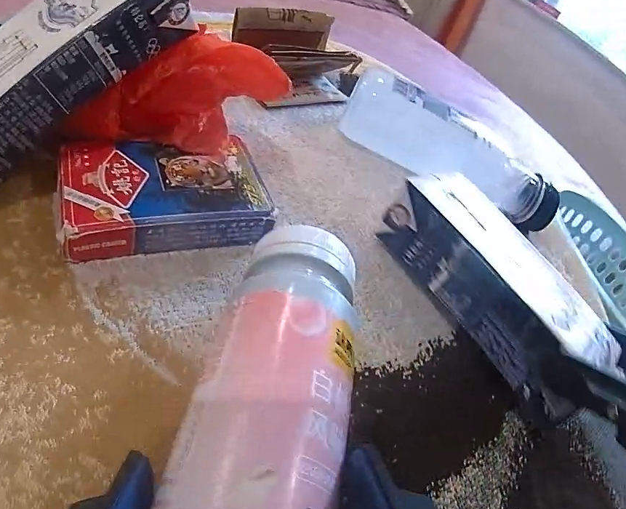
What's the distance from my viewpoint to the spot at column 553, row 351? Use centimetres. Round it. roughly 17 cm
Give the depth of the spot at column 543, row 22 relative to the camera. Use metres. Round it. roughly 1.85 m
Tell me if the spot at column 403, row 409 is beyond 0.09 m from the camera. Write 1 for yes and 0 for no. 1
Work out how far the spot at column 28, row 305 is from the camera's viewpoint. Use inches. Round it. roughly 6 in
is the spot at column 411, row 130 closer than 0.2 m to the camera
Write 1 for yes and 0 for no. 0
